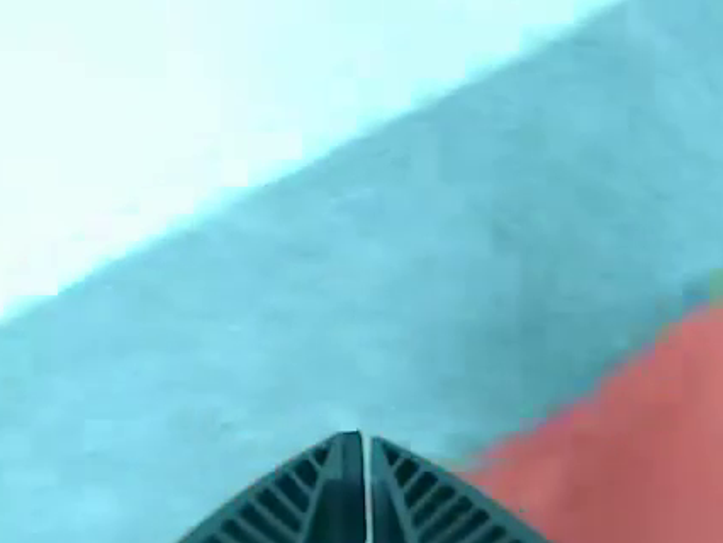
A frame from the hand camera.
The point at (x=683, y=187) lies at roughly 34.4 cm from the camera.
The range from the camera to the point at (x=248, y=403) is 34.1 cm.
Relative to the camera, the point at (x=80, y=307) sits at a depth of 38.5 cm.
The actual distance between the point at (x=593, y=78) and the point at (x=107, y=484) is close to 29.9 cm.
From the camera's viewpoint, the closer of the point at (x=465, y=277) and the point at (x=666, y=504) is the point at (x=666, y=504).
The camera is separated from the point at (x=593, y=78) by 38.4 cm.
